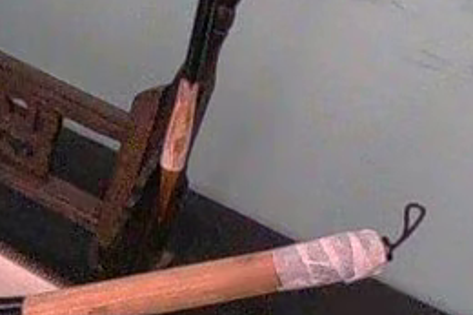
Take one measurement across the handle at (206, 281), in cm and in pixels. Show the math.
Real size ≈ 11.5 cm
Edge pixels: (24, 313), (386, 250)
Size in pixels = √((386 - 24)² + (313 - 250)²) = 367 px
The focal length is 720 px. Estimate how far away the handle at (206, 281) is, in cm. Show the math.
Distance from the camera = focal length · real size / size in pixels = 720 · 11.5 / 367 = 22.6 cm
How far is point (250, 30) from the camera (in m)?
0.448
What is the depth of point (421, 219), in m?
0.459
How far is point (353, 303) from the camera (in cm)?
44.0
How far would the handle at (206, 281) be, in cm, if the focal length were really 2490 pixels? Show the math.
Distance from the camera = focal length · real size / size in pixels = 2490 · 11.5 / 367 = 78.0 cm
